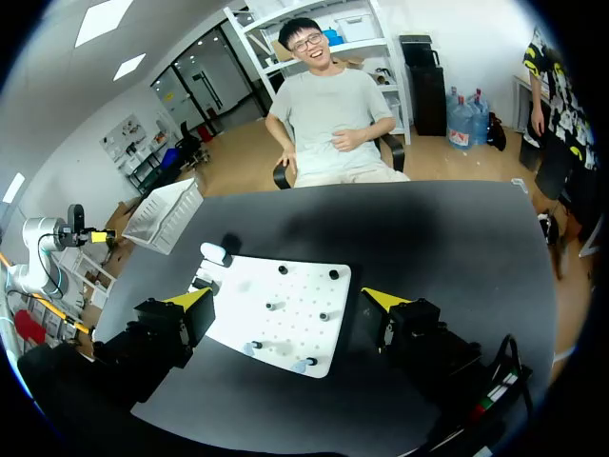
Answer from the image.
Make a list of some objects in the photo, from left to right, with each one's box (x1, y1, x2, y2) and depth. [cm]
white storage box: [123, 178, 203, 255]; 65.4 cm
black office chair: [175, 121, 201, 163]; 309.6 cm
white pegboard: [193, 256, 351, 378]; 25.7 cm

